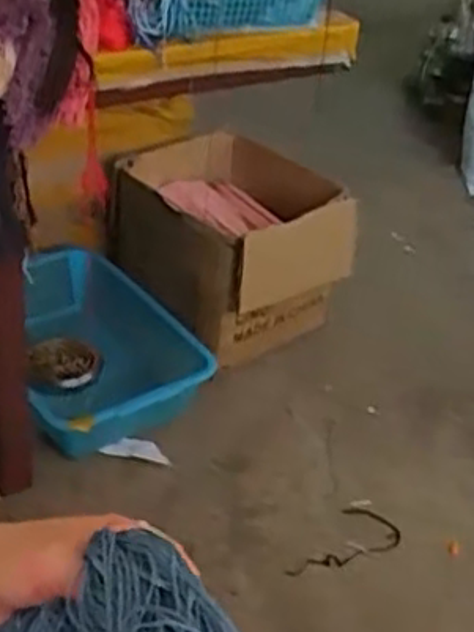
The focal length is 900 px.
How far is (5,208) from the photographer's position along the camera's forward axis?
1072 mm

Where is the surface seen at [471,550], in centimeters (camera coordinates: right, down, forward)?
(35.5, 35.6, 135.7)

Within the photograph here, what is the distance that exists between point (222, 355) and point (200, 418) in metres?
0.118

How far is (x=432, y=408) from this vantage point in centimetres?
163.3

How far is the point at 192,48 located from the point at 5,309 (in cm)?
39.8

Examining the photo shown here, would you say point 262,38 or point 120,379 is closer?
point 262,38

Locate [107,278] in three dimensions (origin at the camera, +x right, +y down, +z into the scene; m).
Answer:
(-0.237, -0.069, 1.666)

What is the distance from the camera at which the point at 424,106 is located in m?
2.631

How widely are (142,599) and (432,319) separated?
170.1 cm

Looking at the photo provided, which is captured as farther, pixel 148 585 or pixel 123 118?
pixel 123 118

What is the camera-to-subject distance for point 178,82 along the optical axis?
1.109 meters

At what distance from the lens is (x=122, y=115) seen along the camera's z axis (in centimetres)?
178.5

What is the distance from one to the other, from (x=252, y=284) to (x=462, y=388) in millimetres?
474

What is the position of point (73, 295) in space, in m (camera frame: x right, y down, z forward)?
(-0.306, -0.037, 1.693)

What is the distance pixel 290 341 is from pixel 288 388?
0.422 feet

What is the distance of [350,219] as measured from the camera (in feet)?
5.170

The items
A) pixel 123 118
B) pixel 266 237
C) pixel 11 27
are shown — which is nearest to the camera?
pixel 11 27

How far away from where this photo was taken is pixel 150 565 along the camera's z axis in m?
0.343

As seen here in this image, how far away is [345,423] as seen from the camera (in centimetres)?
157.9

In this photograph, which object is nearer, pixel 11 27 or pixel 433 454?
pixel 11 27

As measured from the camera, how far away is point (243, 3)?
1.128m

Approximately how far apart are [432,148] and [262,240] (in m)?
1.110

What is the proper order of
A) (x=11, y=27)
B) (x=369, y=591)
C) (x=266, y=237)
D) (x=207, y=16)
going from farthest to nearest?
(x=266, y=237) → (x=369, y=591) → (x=207, y=16) → (x=11, y=27)
